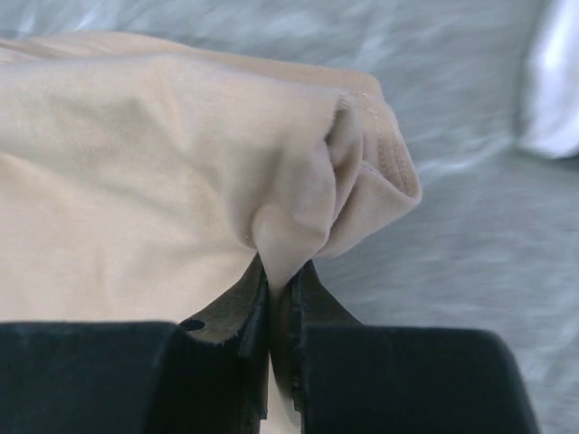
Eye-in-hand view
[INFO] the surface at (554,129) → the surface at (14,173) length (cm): 32.3
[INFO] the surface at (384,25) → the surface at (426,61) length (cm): 3.8
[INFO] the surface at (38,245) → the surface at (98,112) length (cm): 11.0
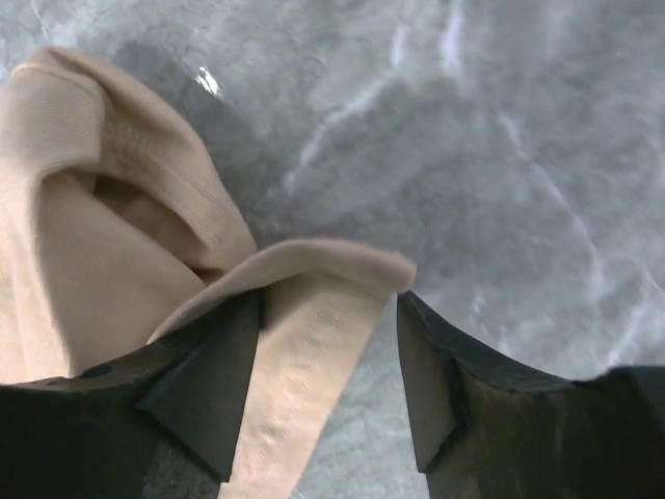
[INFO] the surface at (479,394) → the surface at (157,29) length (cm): 12.9
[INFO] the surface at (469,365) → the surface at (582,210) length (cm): 9.6
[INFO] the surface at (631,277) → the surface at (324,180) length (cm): 12.2
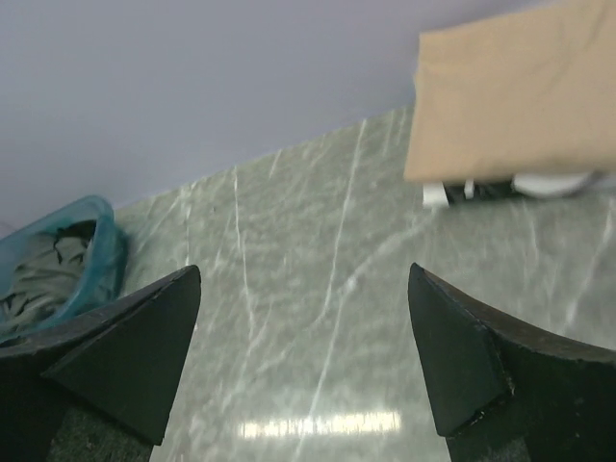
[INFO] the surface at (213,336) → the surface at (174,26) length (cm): 40.0
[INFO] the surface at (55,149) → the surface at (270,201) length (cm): 38.6
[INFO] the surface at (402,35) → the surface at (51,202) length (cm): 72.3
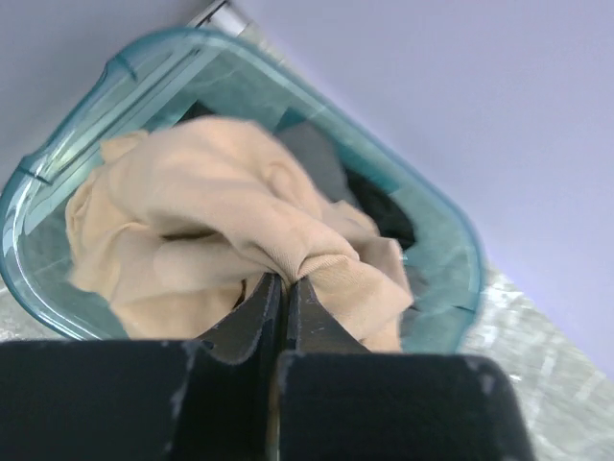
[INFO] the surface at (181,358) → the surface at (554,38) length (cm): 28.6
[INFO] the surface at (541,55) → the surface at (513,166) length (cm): 10.8
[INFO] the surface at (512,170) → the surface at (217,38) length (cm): 27.6
